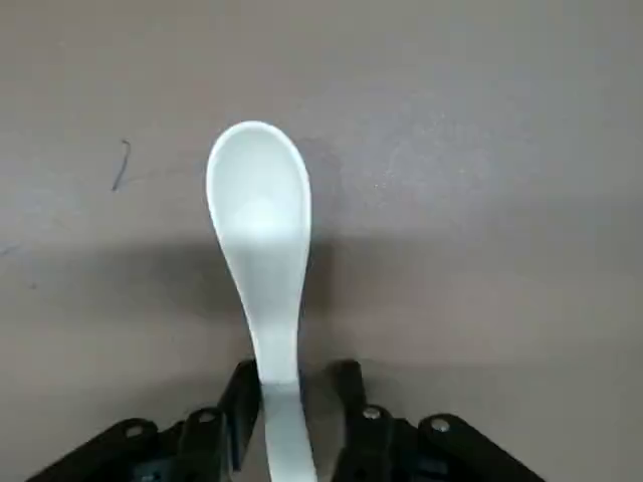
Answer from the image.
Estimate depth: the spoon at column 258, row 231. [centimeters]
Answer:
The spoon at column 258, row 231 is at a depth of 13.9 centimeters.
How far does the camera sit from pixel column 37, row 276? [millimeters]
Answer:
The camera is separated from pixel column 37, row 276 by 153 millimeters.
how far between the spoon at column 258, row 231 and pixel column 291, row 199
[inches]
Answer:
The actual distance between the spoon at column 258, row 231 and pixel column 291, row 199 is close to 0.7 inches.
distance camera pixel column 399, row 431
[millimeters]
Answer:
Pixel column 399, row 431 sits 109 millimeters from the camera.
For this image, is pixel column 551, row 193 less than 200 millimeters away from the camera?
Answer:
Yes
